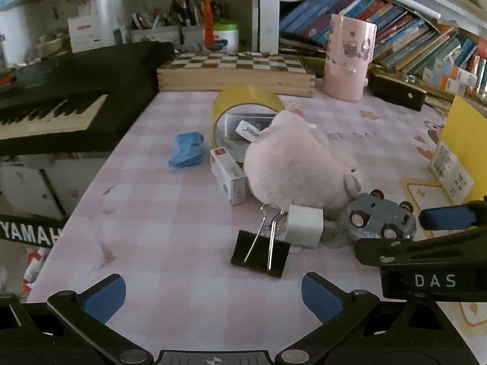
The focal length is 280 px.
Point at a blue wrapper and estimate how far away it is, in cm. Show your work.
Position in the image: (186, 147)
Edges: (174, 146), (203, 155)
Size in the image = √((203 - 174)² + (155 - 146)²) = 30 px
Physical size ≈ 3.4 cm
Depth = focal length · physical size / size in the image = 280 · 3.4 / 30 = 31.7 cm
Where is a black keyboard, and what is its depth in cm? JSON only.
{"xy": [29, 109], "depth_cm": 45.0}
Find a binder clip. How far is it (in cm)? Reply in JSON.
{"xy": [259, 252], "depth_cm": 20.4}
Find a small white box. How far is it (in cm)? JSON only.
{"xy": [227, 175], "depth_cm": 24.6}
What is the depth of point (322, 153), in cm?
21.1
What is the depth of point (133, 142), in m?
0.35
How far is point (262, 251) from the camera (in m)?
0.20
